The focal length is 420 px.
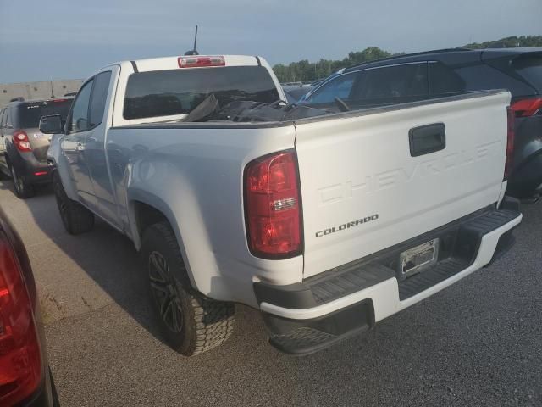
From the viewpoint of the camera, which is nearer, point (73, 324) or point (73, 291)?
point (73, 324)

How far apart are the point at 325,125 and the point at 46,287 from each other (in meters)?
3.35

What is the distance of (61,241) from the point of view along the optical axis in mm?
5328

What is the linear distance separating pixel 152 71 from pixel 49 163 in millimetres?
2764

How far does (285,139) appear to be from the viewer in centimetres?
177

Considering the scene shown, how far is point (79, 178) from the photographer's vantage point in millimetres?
4426

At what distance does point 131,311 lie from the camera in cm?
337

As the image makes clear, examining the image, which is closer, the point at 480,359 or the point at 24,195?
the point at 480,359

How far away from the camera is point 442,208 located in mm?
2445

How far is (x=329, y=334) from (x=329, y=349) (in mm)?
796

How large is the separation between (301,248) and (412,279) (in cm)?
86

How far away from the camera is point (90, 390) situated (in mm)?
2484

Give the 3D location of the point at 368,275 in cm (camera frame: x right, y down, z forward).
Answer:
(48, 35, 207)

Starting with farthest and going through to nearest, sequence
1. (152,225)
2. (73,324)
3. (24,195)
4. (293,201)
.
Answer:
1. (24,195)
2. (73,324)
3. (152,225)
4. (293,201)

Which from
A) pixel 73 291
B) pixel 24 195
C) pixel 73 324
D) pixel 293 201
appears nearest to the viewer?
pixel 293 201

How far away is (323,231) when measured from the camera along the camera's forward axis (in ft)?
6.30

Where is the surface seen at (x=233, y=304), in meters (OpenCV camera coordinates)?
(-0.22, 0.60, 2.51)

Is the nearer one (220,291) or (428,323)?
(220,291)

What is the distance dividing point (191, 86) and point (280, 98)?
953 mm

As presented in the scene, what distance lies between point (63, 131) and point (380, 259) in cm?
405

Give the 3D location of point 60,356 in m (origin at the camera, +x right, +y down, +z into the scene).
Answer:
(-1.41, 1.02, 2.83)

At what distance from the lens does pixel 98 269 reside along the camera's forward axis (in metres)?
4.30

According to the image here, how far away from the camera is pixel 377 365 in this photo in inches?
98.7
